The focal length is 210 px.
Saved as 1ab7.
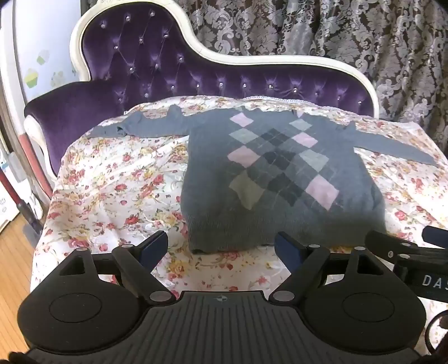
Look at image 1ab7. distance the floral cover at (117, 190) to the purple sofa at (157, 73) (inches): 22.4
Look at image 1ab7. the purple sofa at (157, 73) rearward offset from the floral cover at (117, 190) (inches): 13.6
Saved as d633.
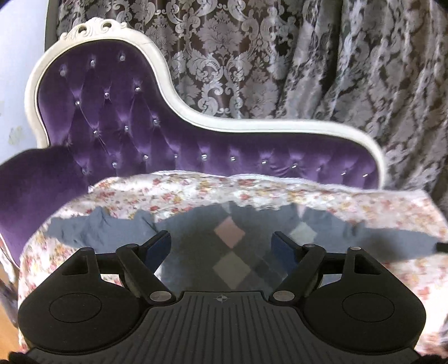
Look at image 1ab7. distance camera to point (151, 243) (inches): 4.5
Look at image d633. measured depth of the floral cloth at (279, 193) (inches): 22.2
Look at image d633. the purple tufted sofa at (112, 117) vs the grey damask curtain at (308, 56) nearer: grey damask curtain
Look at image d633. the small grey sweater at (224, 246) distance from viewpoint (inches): 15.6
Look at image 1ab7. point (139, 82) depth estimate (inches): 27.4
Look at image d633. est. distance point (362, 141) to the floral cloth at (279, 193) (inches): 14.1
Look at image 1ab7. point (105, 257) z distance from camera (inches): 3.4
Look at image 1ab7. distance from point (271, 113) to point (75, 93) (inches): 25.1
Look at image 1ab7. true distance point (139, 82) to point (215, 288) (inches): 30.4
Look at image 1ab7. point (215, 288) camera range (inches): 8.4
